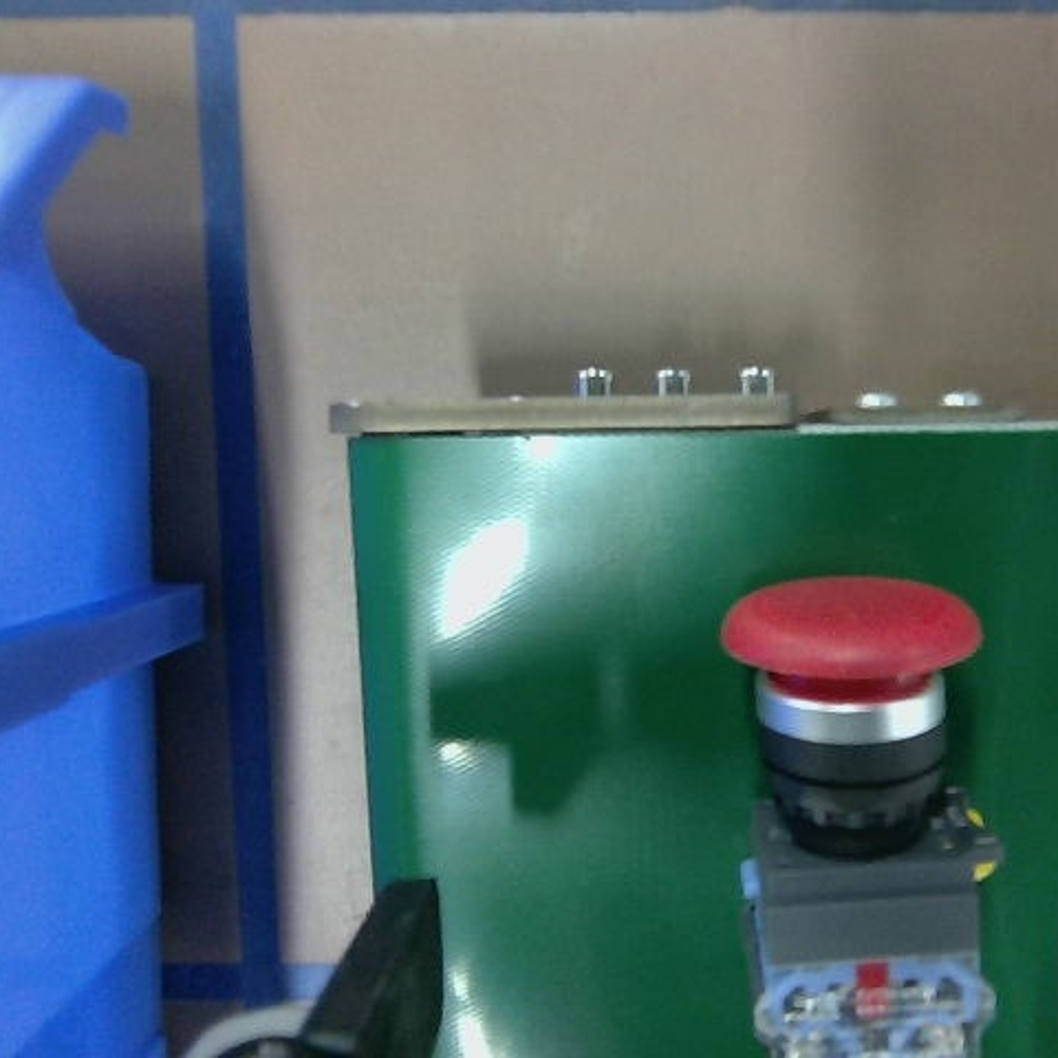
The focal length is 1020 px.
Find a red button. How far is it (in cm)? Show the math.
Location: (821, 627)
Edge pixels: (724, 629), (979, 629)
Span in the image = 979 - 724 = 255 px
Real span: about 4.4 cm
Depth = focal length * real span / span in the image = 1020 * 4.4 / 255 = 17.6 cm
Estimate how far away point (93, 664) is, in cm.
20.1
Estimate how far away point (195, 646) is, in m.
0.252
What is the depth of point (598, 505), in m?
0.178
